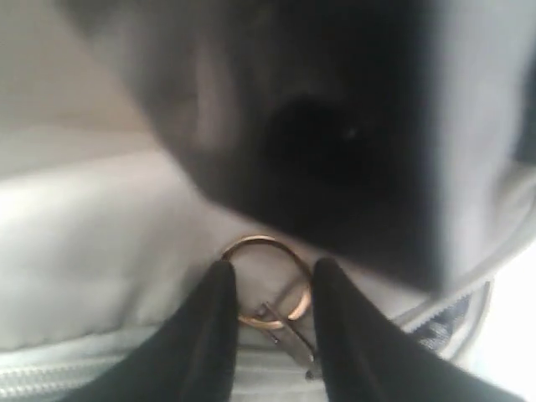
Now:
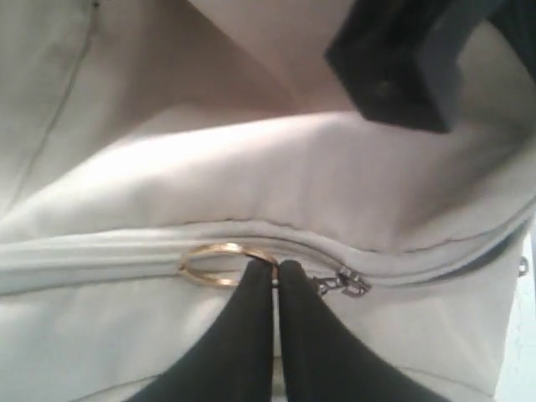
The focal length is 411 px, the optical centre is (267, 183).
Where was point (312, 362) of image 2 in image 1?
on the gripper
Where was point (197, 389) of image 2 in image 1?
on the gripper
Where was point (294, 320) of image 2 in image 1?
on the gripper
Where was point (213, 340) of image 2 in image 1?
on the gripper
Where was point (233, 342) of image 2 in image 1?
on the gripper
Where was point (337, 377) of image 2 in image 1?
on the gripper
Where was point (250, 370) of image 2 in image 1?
on the gripper
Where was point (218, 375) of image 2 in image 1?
on the gripper
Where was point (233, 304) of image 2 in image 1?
on the gripper
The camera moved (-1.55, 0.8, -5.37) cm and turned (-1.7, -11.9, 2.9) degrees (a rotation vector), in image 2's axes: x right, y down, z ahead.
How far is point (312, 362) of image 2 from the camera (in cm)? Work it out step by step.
Same point in image 1: it moves with the camera, so can't triangulate
Depth ≈ 6.9 cm
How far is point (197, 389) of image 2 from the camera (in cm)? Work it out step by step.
Same point in image 1: it moves with the camera, so can't triangulate
Depth ≈ 6.2 cm
